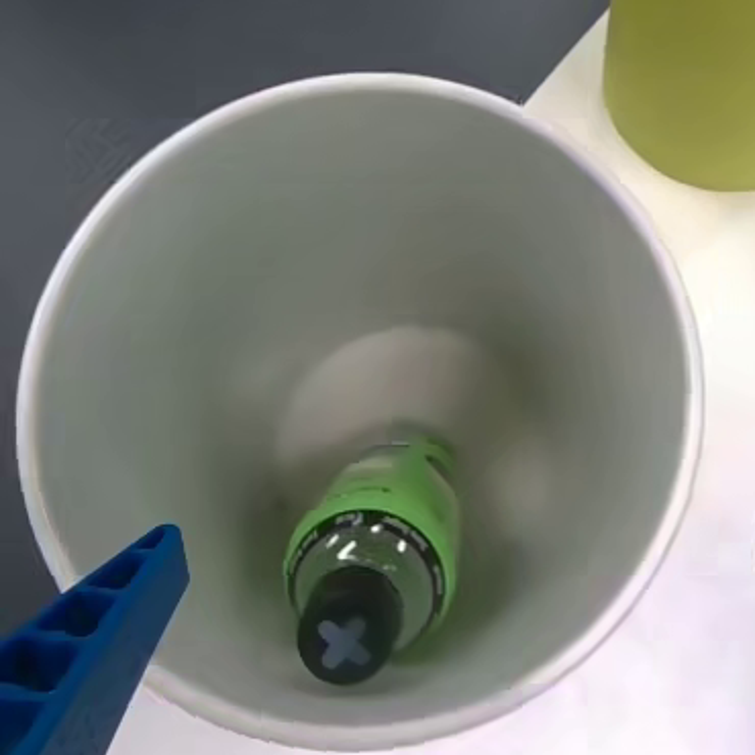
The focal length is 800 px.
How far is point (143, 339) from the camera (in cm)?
29.8
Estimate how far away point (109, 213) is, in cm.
25.7
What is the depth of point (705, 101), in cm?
42.2
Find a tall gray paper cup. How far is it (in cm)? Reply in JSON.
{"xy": [511, 233], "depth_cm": 33.4}
